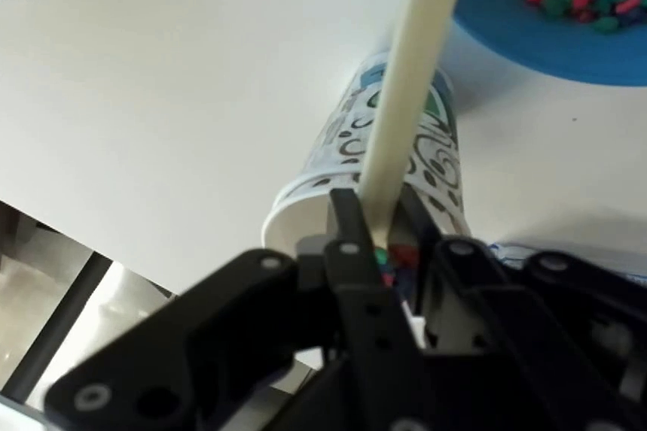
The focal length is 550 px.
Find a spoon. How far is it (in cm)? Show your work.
Position in the image: (407, 92)
Endpoints: (379, 97), (424, 110)
Apparent size = √((424 − 379)² + (110 − 97)²) = 47 px
Physical size ≈ 1.2 cm
Distance from the camera = focal length × physical size / apparent size = 550 × 1.2 / 47 = 14.0 cm
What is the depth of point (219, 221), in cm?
45.4
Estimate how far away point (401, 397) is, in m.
0.07
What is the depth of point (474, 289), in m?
0.10
